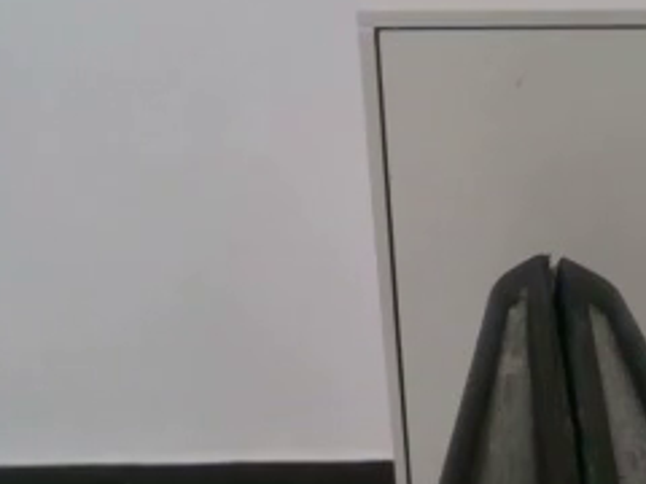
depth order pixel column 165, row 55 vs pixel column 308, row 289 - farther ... pixel column 308, row 289
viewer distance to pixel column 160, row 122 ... 102.0 cm
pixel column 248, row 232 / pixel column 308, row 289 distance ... 10.4 cm
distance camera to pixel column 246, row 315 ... 116.2 cm
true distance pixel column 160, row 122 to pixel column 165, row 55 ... 7.9 cm
